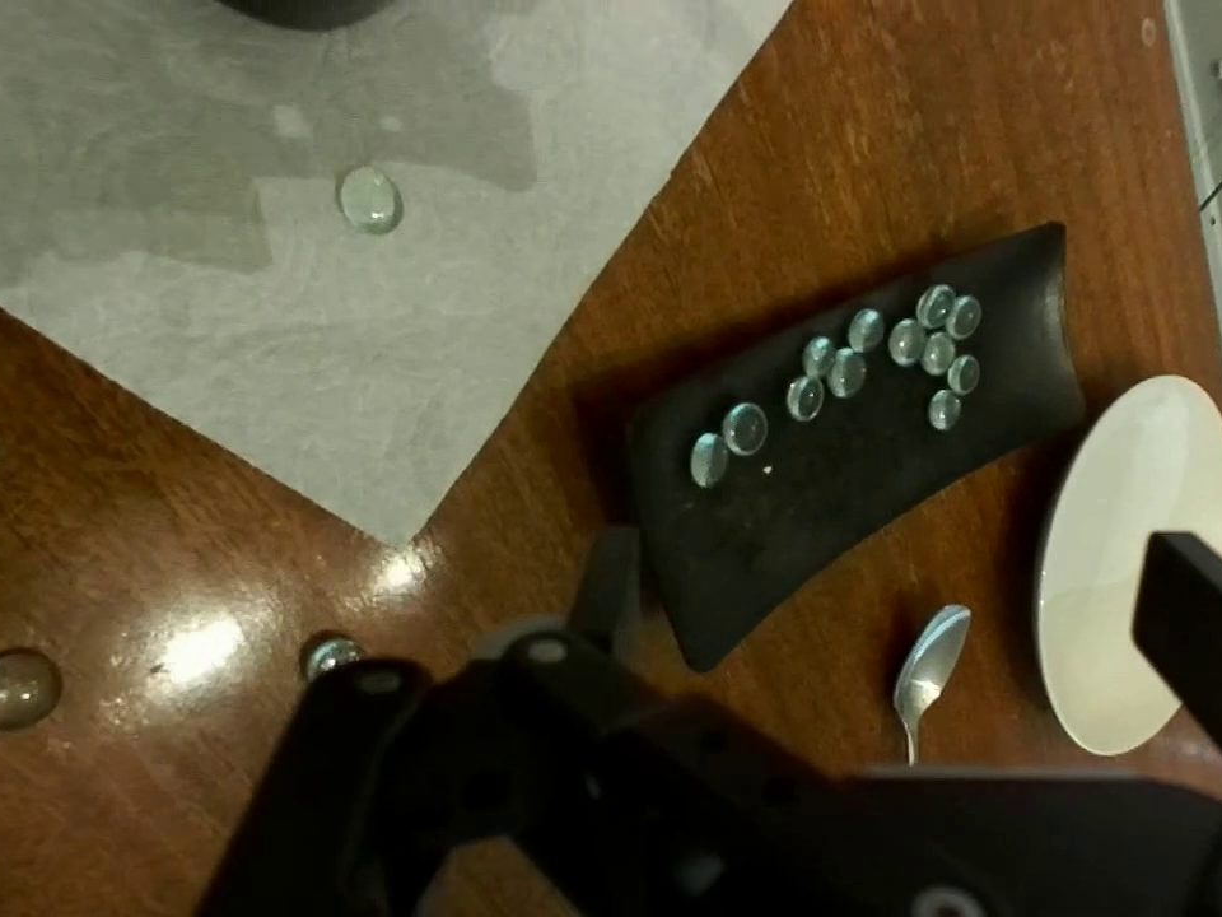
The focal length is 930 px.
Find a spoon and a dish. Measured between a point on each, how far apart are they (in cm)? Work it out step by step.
Spoon: at (934, 653), depth ≈ 44.8 cm
Dish: at (1150, 482), depth ≈ 56.6 cm
Offset across the image ≈ 17.8 cm
Depth offset = 56.6 − 44.8 = 11.8 cm
Distance = √(offset across the image² + depth offset²) = √(17.8² + 11.8²) = 21.4 cm
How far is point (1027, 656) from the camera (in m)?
0.523
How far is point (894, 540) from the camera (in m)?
0.441
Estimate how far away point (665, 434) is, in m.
0.328
